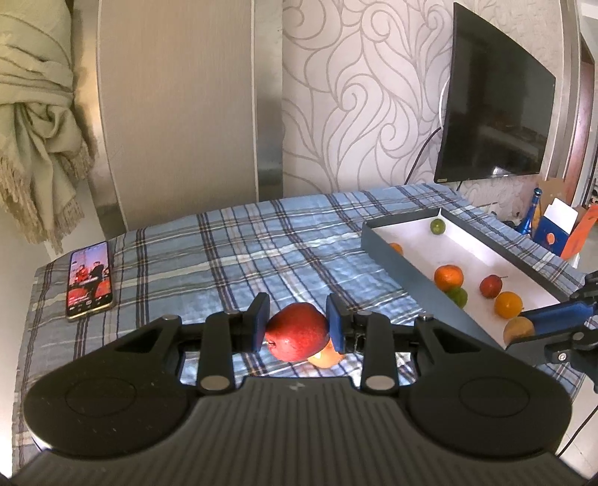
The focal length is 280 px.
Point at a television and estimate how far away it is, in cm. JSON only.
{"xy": [501, 92], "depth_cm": 63.9}
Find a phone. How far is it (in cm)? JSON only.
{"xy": [90, 282], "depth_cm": 30.4}
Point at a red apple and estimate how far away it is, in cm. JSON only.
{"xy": [298, 331], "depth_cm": 12.8}
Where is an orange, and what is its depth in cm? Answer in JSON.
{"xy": [507, 304], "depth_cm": 25.4}
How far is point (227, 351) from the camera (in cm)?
7.6
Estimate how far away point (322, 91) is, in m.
0.560
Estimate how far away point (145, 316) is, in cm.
27.6
